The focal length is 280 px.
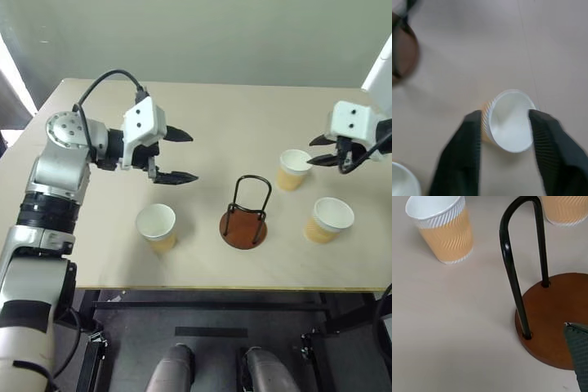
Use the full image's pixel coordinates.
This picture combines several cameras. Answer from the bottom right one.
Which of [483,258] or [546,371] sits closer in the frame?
[546,371]

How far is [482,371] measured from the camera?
0.271m

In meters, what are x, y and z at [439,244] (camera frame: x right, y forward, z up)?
(-0.064, 0.349, 0.062)

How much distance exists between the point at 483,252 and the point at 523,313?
15.4 cm

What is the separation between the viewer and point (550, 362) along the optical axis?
25.8 cm

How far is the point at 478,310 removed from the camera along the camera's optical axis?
316mm

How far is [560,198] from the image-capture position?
336 mm

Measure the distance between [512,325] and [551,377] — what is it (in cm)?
6.5

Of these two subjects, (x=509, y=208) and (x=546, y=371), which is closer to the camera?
(x=509, y=208)

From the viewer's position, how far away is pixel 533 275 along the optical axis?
1.080 feet

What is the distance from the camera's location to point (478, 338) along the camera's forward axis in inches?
11.56

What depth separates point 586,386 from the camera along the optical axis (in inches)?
3.75

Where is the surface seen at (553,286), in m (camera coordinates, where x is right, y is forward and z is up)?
(0.064, 0.305, 0.007)

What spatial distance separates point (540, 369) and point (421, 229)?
0.687 ft

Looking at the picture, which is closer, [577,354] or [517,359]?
[577,354]

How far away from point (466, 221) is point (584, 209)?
138mm

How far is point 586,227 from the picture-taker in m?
0.356
